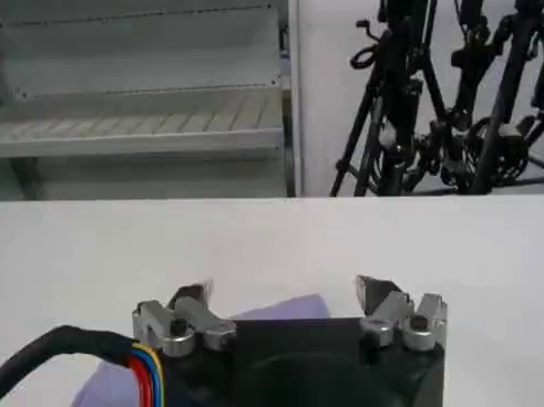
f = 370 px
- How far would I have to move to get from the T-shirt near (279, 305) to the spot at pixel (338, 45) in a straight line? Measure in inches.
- 36.8 inches.
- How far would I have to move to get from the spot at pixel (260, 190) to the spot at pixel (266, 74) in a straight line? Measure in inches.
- 14.2 inches.
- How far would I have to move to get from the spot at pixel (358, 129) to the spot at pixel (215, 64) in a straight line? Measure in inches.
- 17.9 inches.
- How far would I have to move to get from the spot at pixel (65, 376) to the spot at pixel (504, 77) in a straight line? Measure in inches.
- 37.7 inches.
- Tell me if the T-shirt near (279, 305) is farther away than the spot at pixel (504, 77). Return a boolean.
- False
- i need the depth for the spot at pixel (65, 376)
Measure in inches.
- 9.1 inches.
